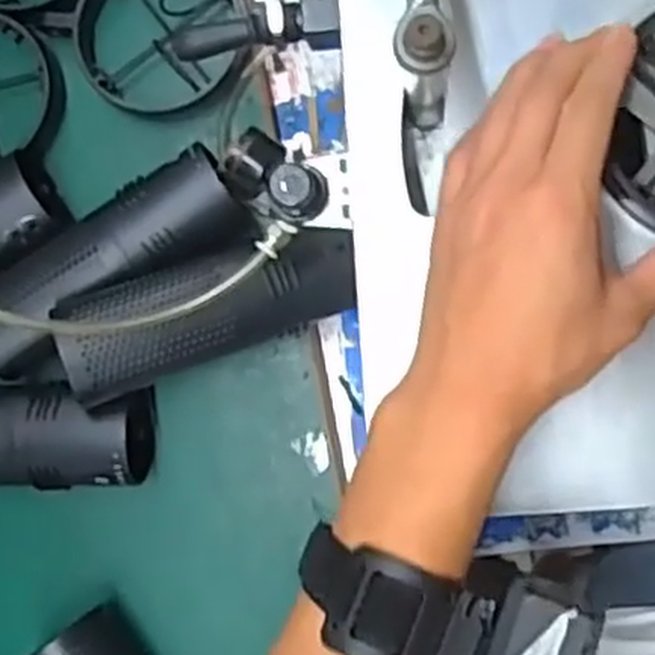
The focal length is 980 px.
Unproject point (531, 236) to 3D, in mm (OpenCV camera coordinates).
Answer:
(71, -32, 340)

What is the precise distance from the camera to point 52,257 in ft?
1.74

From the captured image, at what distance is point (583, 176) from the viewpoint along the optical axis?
0.34 m

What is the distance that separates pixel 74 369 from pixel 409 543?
218 mm

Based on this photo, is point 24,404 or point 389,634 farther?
point 24,404

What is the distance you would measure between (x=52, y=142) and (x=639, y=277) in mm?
368

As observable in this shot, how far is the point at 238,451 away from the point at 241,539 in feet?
0.15

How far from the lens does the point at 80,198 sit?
1.900 ft

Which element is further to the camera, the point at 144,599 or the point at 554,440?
the point at 144,599

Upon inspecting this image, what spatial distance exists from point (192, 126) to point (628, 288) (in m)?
0.30

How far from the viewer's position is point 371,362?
0.42 metres

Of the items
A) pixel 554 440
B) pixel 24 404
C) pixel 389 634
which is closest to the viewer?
pixel 389 634

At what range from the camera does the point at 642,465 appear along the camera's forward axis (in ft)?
1.31

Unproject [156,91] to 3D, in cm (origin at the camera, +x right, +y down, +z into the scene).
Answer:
(-10.0, -13.8, 55.9)

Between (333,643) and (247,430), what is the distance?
0.766 ft

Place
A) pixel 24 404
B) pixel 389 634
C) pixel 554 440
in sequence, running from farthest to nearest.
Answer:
pixel 24 404 > pixel 554 440 > pixel 389 634

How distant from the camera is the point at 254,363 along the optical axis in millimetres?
554

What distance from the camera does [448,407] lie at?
34.3cm

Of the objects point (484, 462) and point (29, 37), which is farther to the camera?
point (29, 37)

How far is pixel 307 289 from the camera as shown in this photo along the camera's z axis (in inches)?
19.87

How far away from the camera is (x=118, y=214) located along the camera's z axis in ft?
1.73

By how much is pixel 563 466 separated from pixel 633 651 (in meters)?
0.09

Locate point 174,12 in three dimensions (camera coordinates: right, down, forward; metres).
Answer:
(-0.091, -0.187, 0.563)
